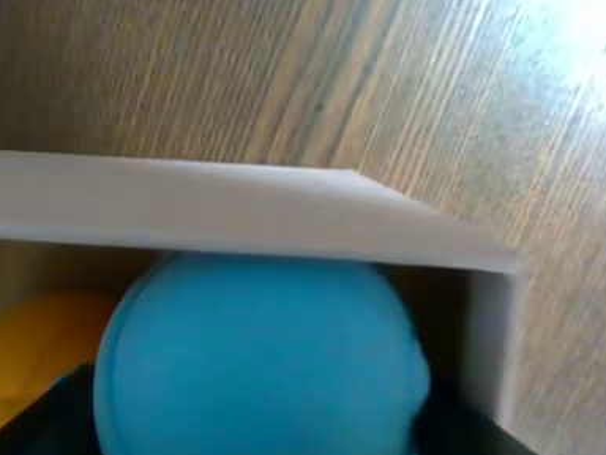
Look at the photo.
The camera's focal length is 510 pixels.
Question: How far from the camera would you say pixel (54,158) is?
Answer: approx. 5.9 in

Question: Work out which of pixel (24,430) and pixel (535,207) is closer to the camera.
Answer: pixel (24,430)

Question: Please report the distance between the lens and pixel (411,433).
Answer: approx. 3.3 in

Question: Is it pixel (352,130) or pixel (333,384) that's farther from the camera?
Answer: pixel (352,130)

Question: Guess how far pixel (81,402) is from the lens.
Answer: approx. 3.1 in

Question: Pixel (24,430) and pixel (352,130): distance?
Answer: approx. 5.2 in

